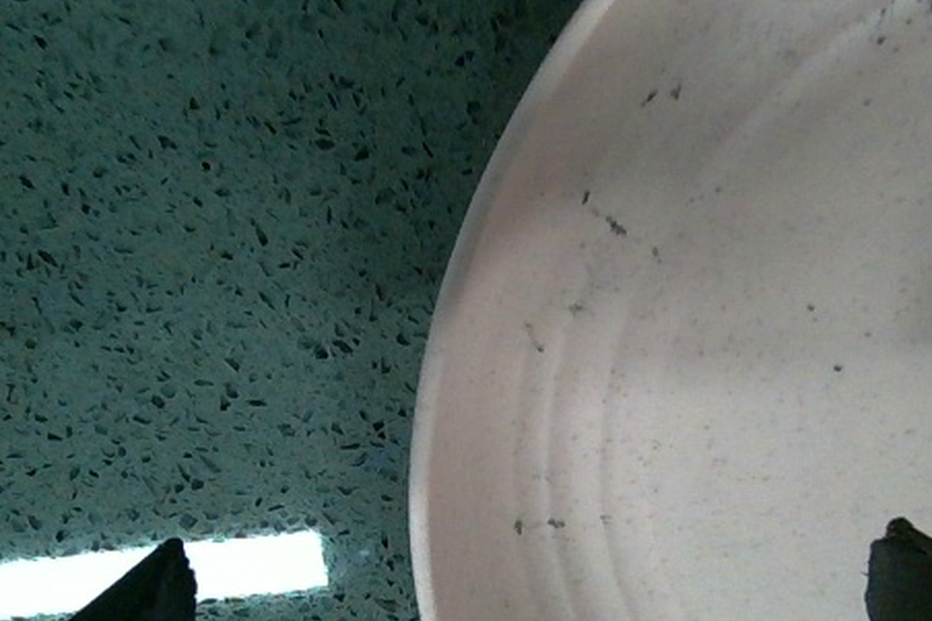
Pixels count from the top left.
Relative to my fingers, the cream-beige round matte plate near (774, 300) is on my right.
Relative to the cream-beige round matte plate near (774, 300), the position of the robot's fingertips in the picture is lower.
